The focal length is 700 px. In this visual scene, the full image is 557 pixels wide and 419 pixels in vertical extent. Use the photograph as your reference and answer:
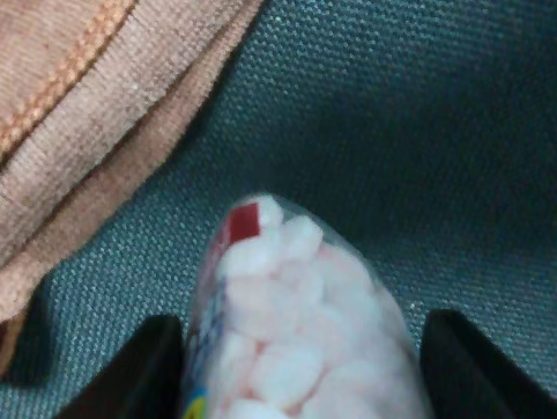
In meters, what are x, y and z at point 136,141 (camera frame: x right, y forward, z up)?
(-0.028, 0.137, 0.013)

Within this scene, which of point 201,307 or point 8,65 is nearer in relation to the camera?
point 201,307

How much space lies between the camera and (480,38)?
149 mm

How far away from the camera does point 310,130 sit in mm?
156

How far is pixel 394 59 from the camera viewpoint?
0.492 feet

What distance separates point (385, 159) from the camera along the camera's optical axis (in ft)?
0.524

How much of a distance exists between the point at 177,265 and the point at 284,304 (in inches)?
2.98

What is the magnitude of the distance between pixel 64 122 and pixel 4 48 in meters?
0.018

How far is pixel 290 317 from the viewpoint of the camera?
0.319ft

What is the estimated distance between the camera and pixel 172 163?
0.158m

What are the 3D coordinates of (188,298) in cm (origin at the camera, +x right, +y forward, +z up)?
(-2.2, 17.4, -2.2)

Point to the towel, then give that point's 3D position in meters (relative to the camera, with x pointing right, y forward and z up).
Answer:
(28,83), at (-0.043, 0.122, 0.022)

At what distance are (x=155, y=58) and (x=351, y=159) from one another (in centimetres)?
5.6

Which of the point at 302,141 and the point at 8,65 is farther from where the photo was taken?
the point at 302,141

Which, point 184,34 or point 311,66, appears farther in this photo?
point 311,66

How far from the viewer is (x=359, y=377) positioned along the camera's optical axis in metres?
0.095

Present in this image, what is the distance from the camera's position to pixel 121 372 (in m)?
0.100

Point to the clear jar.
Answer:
(294,361)

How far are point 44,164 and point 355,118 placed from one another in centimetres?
6.8
